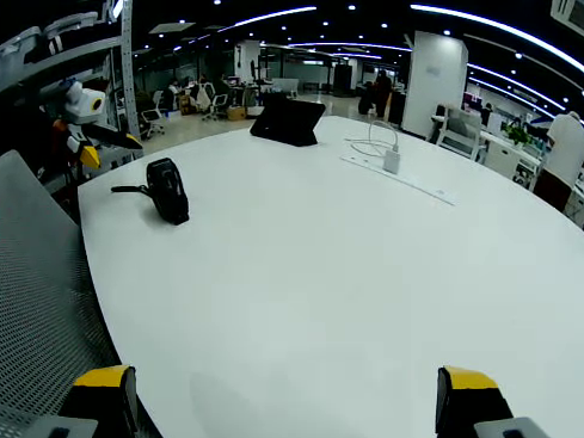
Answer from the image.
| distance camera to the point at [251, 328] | 21.8 centimeters |
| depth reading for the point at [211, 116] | 471.7 centimeters |
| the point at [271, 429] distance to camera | 13.9 centimeters |
